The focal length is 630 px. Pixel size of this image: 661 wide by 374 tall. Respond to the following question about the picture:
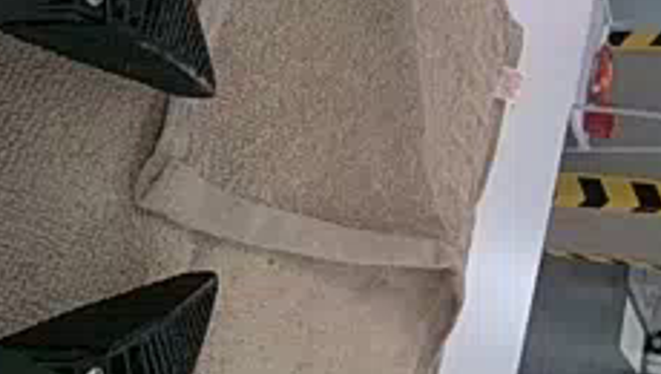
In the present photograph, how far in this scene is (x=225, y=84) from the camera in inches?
9.02

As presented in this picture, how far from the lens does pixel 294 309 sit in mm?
267

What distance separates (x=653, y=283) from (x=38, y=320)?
283.88 inches

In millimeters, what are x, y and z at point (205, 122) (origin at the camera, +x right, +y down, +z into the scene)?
(-42, -22, 224)

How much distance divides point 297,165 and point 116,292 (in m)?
0.09

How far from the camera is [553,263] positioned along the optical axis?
365.5 cm

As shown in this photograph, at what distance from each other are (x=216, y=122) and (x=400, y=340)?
175 millimetres

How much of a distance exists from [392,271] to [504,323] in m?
0.22

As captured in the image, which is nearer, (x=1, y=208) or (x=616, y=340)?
(x=1, y=208)

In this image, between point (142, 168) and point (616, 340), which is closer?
point (142, 168)

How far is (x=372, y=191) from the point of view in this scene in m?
0.31

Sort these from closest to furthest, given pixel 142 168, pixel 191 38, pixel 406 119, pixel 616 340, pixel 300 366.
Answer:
pixel 191 38 → pixel 142 168 → pixel 300 366 → pixel 406 119 → pixel 616 340

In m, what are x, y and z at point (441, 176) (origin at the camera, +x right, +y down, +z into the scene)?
(0.067, -0.006, 0.373)

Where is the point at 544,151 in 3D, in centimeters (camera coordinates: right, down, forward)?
(19.8, -3.3, 55.6)

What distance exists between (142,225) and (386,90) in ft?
0.46

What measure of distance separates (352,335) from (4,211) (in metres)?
0.17

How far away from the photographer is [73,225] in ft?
0.62

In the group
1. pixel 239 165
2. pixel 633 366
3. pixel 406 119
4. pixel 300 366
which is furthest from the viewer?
pixel 633 366

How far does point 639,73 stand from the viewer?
2.15 m

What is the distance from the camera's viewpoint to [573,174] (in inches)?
83.70

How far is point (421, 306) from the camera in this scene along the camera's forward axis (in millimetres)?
359

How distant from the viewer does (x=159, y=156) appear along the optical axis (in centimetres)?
21.0

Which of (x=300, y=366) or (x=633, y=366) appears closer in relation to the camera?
(x=300, y=366)
